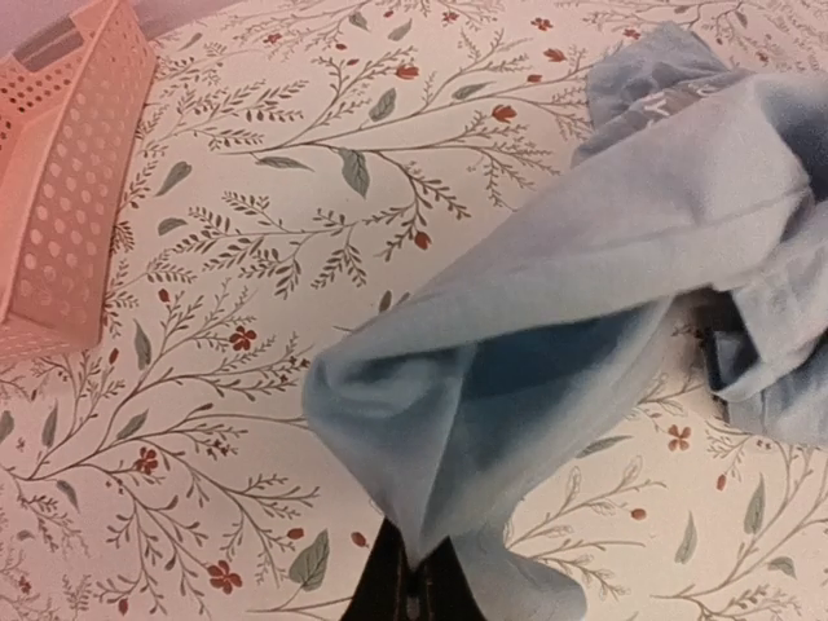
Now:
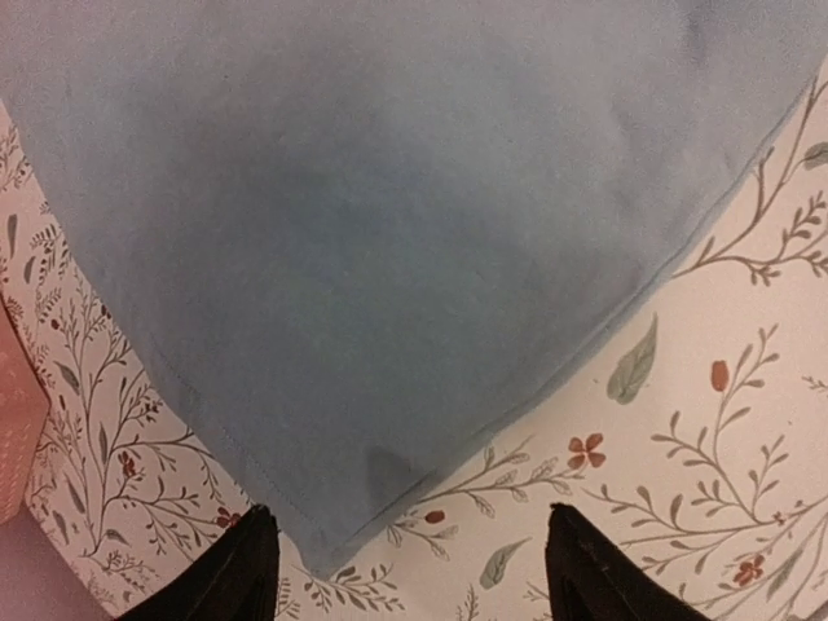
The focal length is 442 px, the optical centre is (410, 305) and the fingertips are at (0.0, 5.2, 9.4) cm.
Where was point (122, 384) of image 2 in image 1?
[202, 406]
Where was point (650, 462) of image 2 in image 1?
out of view
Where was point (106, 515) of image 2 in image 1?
[74, 471]
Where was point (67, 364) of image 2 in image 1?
[150, 337]
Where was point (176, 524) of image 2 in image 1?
[158, 539]
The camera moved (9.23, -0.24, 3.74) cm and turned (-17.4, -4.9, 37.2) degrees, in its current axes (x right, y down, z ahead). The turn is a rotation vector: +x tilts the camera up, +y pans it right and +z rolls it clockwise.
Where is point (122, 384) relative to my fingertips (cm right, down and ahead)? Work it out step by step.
Match in image 1: (202, 406)
Lens distortion: too large to triangulate
Estimated depth ≈ 19.3 cm
Right of the camera ≈ -14.9 cm
Down from the camera ≈ 4.1 cm
Offset = (right, down, depth) - fingertips = (-14.9, 4.1, 19.3) - (0.0, 5.2, 9.4) = (-14.9, -1.1, 9.9) cm
Between the fingers? no
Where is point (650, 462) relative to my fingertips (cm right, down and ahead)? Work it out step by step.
Match in image 1: out of view, so can't triangulate
Estimated depth ≈ 13.3 cm
Right of the camera ≈ 8.4 cm
Down from the camera ≈ 5.5 cm
Offset = (right, down, depth) - fingertips = (8.4, 5.5, 13.3) - (0.0, 5.2, 9.4) = (8.4, 0.3, 3.9) cm
Between the fingers? no
